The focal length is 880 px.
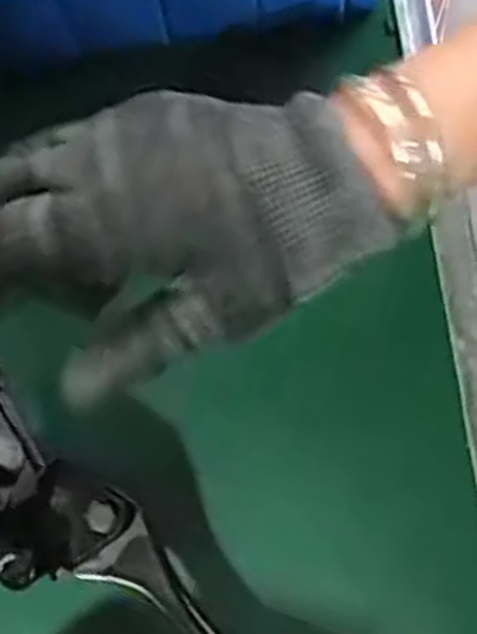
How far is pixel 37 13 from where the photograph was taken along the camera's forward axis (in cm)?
40.3

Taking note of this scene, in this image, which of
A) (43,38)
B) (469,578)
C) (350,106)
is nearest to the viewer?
(350,106)

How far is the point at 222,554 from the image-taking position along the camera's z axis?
36.1 cm

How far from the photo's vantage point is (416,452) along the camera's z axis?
0.372m

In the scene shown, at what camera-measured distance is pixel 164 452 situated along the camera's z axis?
0.373 metres

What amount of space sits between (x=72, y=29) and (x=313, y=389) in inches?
8.07

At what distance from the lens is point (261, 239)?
0.265 metres

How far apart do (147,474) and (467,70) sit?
20.5 cm

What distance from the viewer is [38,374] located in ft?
1.297

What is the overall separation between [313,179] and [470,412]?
0.152 meters

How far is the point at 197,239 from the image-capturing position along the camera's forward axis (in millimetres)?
260

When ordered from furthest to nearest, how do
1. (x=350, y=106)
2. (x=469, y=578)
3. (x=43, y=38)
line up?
(x=43, y=38), (x=469, y=578), (x=350, y=106)

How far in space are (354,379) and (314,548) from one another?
7.2 cm

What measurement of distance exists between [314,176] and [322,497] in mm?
159

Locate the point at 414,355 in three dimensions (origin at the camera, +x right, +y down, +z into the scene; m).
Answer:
(0.075, 0.017, 0.375)

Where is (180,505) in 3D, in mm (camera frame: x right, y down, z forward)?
(-23, 77, 367)

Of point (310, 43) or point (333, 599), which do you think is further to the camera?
point (310, 43)

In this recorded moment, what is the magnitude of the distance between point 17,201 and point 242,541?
0.576 feet

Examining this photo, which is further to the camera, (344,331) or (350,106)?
(344,331)

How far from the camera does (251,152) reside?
26.9cm

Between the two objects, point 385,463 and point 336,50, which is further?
point 336,50

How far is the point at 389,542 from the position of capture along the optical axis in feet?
1.196

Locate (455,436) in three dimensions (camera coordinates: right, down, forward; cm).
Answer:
(9.1, 5.0, 36.9)
